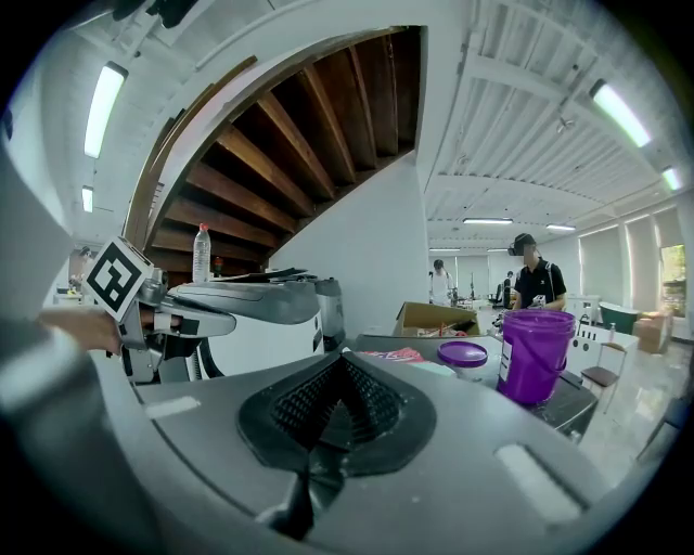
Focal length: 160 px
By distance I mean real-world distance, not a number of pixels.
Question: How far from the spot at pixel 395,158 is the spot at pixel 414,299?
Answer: approximately 1.46 m

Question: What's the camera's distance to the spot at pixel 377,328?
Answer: approximately 1.30 m

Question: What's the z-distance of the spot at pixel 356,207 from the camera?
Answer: approximately 1.59 m

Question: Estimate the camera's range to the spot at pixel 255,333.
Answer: approximately 0.38 m

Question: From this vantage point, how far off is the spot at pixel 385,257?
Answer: approximately 1.54 m

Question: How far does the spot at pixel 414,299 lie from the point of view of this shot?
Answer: approximately 1.50 m

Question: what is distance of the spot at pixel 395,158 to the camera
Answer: approximately 1.48 m

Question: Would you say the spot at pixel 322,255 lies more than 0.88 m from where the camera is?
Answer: yes

